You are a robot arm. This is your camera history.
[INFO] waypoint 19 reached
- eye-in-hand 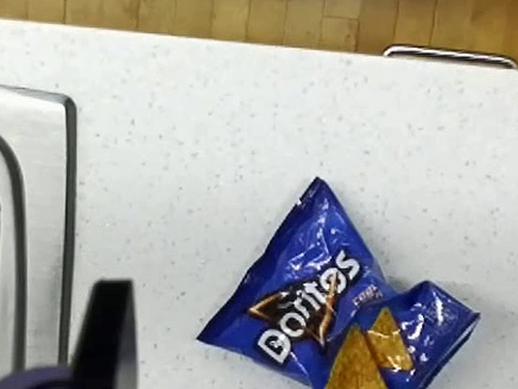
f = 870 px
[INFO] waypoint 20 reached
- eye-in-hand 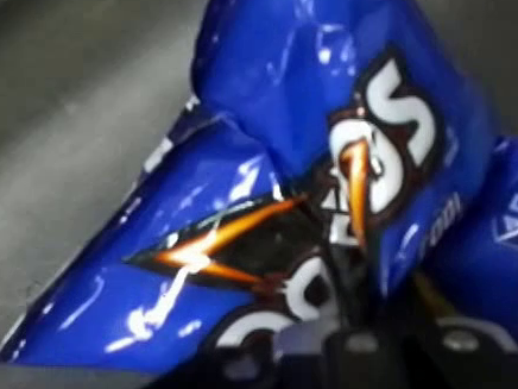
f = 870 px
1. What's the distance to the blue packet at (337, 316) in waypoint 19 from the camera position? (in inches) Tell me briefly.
Looks like 20.6in.
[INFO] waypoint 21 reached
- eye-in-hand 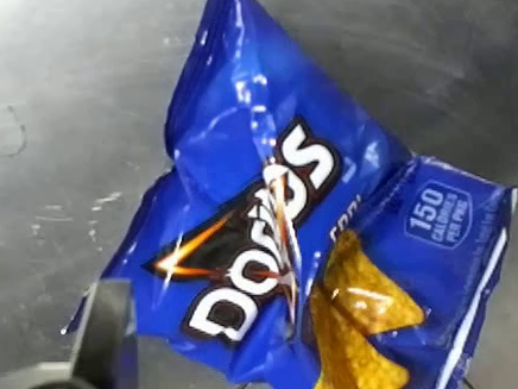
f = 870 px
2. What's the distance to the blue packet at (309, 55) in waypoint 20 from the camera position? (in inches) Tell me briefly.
Roughly 5.8in from the viewpoint.
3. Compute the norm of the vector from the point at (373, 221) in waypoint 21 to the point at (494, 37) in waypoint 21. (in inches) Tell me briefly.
3.0in
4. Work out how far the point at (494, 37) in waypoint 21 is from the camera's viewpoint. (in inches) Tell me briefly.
11.4in from the camera.
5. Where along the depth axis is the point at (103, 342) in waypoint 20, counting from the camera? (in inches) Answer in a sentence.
The camera is 6.1in from the point at (103, 342) in waypoint 20.
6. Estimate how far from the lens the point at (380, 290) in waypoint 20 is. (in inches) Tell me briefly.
5.8in, roughly.
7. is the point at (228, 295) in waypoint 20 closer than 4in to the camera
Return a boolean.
false
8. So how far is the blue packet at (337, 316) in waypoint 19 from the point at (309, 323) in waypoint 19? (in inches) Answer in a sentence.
My estimate is 0.7in.
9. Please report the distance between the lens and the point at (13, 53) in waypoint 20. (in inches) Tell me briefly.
Close to 11.2in.
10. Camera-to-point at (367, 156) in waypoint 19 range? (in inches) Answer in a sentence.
That's 22.0in.
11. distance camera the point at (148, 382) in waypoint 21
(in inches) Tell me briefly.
Close to 13.2in.
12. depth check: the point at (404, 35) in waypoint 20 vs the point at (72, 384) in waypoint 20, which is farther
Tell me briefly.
The point at (72, 384) in waypoint 20, by depth.
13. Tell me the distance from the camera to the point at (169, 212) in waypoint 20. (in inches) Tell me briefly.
Depth: 6.0in.
